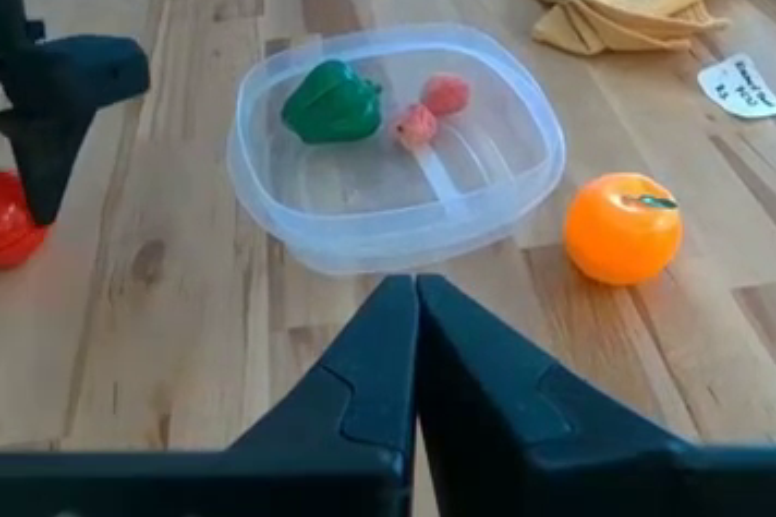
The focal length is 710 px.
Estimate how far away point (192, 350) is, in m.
0.337
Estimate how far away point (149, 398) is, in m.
0.319
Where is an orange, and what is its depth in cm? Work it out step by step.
Pixel: (622, 225)
Opposite edges: (563, 230), (683, 230)
Size in the image = 683 − 563 = 120 px
Actual size ≈ 5.3 cm
Depth = focal length × actual size ÷ size in the image = 710 × 5.3 ÷ 120 = 31.4 cm
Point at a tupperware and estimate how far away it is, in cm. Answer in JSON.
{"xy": [295, 214], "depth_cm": 36.5}
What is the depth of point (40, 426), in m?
0.312
